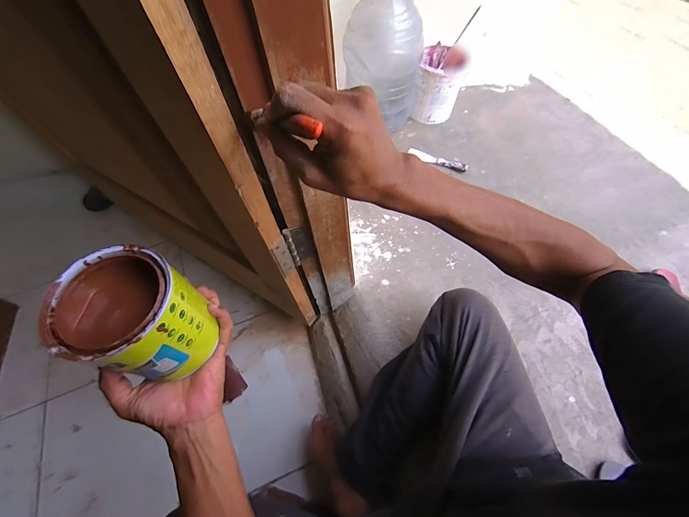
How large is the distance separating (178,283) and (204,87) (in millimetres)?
181

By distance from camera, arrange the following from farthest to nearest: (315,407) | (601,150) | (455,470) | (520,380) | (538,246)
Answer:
(601,150) > (315,407) > (520,380) > (455,470) > (538,246)

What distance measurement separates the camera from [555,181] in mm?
949

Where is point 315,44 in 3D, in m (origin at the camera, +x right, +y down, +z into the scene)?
(-0.027, -0.199, 0.283)

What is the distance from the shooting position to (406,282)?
798mm

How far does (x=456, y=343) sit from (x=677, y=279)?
68.7cm

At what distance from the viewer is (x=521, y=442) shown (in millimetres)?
469

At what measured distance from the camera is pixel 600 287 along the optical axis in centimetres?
27.5

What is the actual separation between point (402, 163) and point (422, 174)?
22 mm

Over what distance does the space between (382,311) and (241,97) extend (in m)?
0.561

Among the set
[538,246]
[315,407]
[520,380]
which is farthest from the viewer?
[315,407]

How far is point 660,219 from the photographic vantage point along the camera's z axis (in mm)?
904

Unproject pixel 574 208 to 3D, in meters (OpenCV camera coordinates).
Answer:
(0.676, -0.147, 0.894)

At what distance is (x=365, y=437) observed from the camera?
582mm

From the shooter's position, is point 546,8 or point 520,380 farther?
point 546,8

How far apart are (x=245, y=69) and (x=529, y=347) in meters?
0.768

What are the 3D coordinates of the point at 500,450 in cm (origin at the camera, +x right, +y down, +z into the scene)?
(24.2, 29.7, 47.1)

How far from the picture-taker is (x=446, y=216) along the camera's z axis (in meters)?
0.283

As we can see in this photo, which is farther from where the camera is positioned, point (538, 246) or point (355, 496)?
point (355, 496)

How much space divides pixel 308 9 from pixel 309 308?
1.963 feet

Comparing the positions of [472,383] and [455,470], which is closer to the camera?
[455,470]

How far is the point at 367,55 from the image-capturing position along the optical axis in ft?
2.881

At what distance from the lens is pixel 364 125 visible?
0.696 feet
